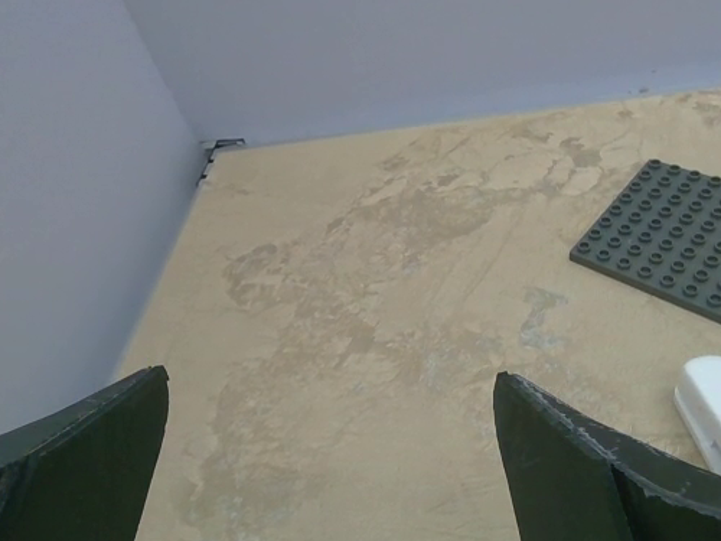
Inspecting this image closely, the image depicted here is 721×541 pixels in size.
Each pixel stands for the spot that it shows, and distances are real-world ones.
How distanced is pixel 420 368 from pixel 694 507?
344 millimetres

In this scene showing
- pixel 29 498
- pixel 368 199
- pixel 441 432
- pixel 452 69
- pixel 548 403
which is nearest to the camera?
pixel 29 498

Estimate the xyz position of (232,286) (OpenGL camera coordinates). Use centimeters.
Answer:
(-11.6, -1.5, -51.2)

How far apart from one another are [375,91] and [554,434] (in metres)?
0.578

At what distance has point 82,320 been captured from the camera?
50.4 cm

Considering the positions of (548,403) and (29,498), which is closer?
(29,498)

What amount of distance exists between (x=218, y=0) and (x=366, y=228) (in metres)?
0.290

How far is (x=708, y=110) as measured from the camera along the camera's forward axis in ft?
1.697

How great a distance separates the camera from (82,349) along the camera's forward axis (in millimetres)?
501

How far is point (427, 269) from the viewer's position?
46.9cm

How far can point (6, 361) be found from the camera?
0.425 metres

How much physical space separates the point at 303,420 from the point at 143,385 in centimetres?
28.3

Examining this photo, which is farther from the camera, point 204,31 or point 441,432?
point 204,31

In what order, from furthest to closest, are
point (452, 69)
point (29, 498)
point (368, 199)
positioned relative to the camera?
point (452, 69) > point (368, 199) > point (29, 498)

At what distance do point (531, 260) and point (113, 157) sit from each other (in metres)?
0.413

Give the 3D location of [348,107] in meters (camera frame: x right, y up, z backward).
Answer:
(-0.014, 0.186, -0.652)

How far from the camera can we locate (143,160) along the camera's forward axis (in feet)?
1.998

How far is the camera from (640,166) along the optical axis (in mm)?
489

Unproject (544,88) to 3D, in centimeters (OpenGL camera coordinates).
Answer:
(19.4, 19.1, -59.7)

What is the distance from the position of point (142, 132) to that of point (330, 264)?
27.8 centimetres

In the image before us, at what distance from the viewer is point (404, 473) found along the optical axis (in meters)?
0.355

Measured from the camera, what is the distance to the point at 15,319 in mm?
436

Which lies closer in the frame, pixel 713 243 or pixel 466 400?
pixel 466 400
